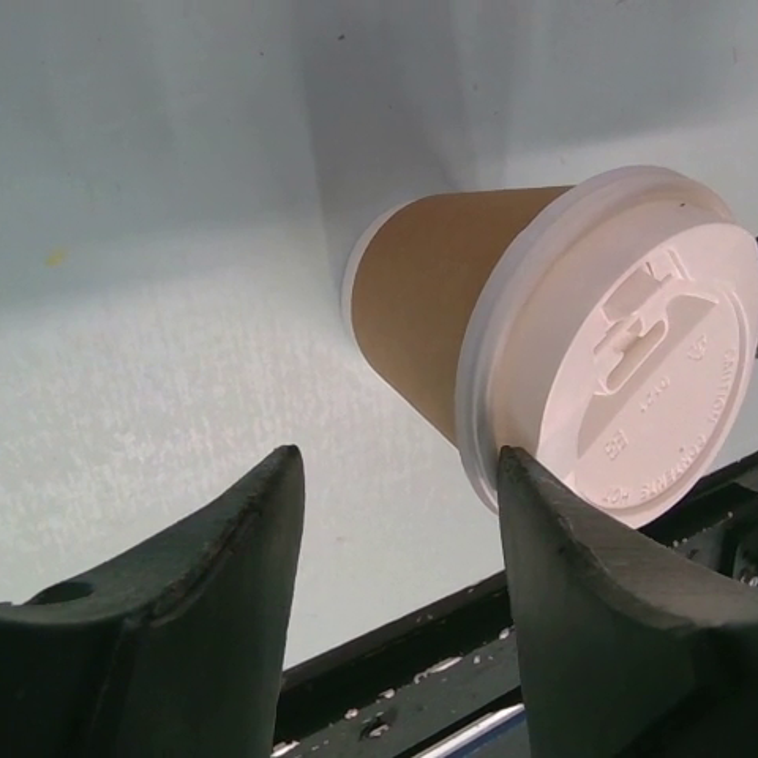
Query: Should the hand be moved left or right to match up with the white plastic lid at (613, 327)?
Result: right
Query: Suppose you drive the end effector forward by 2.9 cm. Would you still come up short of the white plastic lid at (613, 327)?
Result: No.
